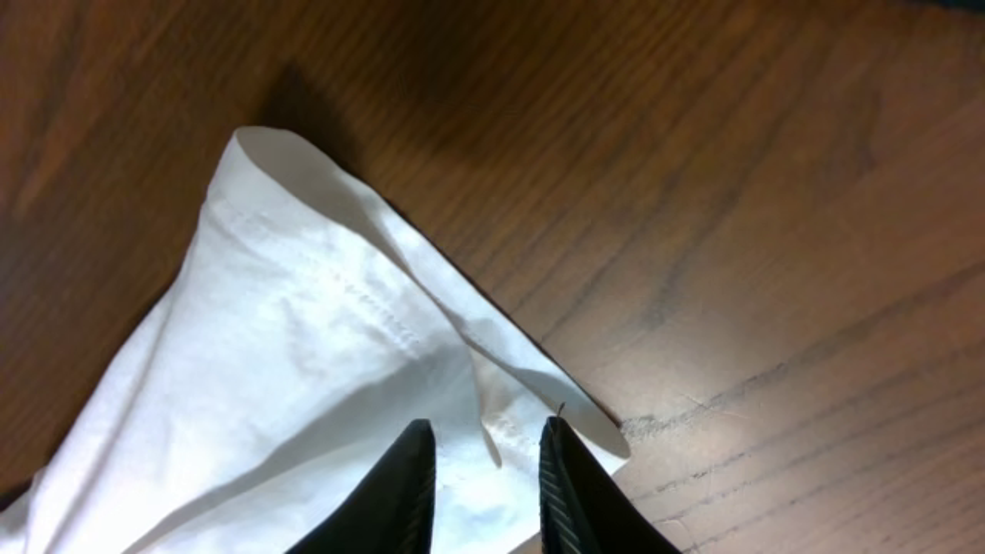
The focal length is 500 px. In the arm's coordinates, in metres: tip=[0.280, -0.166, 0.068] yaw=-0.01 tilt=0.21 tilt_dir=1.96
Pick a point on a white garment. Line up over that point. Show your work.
White garment: at (319, 336)
Spot straight below the gripper: (507, 322)
Gap right in the image ≈ -0.063 m
Gap up in the image ≈ -0.004 m
Image right, in the arm's axes = (cos(yaw), sin(yaw)) = (cos(-0.01), sin(-0.01)) = (1.000, -0.010)
Image up, in the arm's axes = (-sin(yaw), cos(yaw)) = (0.010, 1.000)
Move = gap right · image right + gap up · image up = -0.063 · (1.000, -0.010) + (-0.004) · (0.010, 1.000) = (-0.063, -0.003) m
Target = tip + move = (0.280, -0.166) + (-0.063, -0.003) = (0.217, -0.169) m
Length of the move = √((-0.063)² + (-0.003)²) = 0.063 m
Lined up to begin with (within 0.02 m)? 0.063 ≥ 0.02, so no
